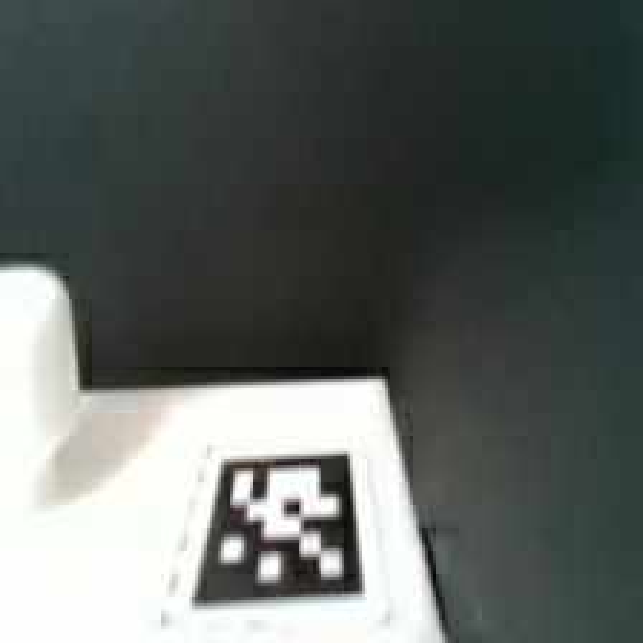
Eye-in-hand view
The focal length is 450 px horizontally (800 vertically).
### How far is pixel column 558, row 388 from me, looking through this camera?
4.2 inches

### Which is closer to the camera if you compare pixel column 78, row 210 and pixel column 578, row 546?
pixel column 78, row 210

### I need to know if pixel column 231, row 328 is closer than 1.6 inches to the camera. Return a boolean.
false

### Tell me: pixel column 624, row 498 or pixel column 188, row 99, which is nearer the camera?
pixel column 188, row 99

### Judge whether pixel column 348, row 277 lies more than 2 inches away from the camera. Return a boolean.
true

